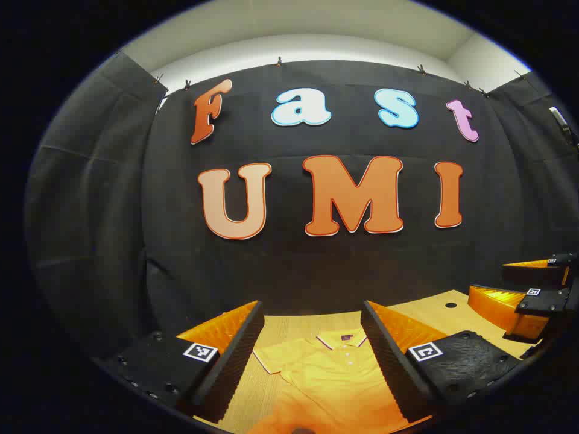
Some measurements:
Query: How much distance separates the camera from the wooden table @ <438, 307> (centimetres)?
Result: 51.5 centimetres
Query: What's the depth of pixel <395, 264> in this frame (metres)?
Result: 0.683 metres
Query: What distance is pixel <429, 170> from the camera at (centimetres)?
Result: 63.5 centimetres
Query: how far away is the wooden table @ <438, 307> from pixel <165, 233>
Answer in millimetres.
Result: 1210 millimetres
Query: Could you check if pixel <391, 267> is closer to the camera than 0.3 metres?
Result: no
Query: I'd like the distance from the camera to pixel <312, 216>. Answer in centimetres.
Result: 72.2 centimetres
